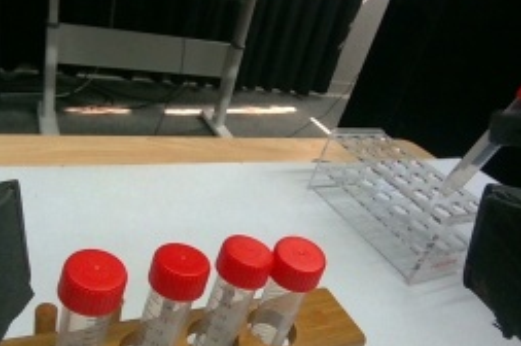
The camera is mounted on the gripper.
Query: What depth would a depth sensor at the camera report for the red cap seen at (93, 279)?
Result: 0.141 meters
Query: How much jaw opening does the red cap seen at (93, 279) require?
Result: 0.019 meters
